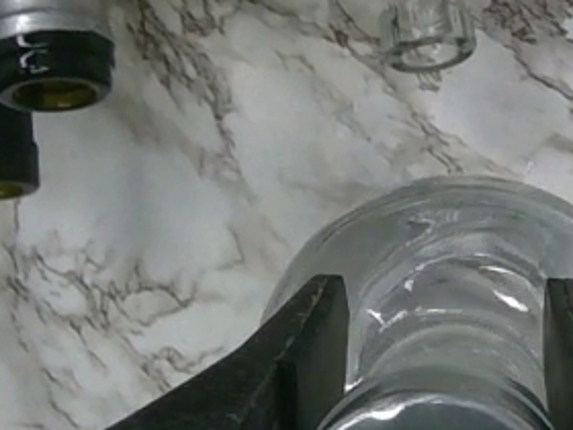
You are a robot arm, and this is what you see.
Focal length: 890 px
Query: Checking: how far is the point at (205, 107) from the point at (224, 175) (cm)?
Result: 3.1
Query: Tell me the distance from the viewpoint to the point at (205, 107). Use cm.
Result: 38.6
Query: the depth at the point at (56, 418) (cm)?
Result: 39.2
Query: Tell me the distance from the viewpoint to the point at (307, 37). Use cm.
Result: 37.2
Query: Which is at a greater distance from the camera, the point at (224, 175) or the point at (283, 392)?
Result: point at (224, 175)
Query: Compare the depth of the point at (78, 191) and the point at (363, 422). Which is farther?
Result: point at (78, 191)
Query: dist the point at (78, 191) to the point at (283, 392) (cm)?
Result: 31.6
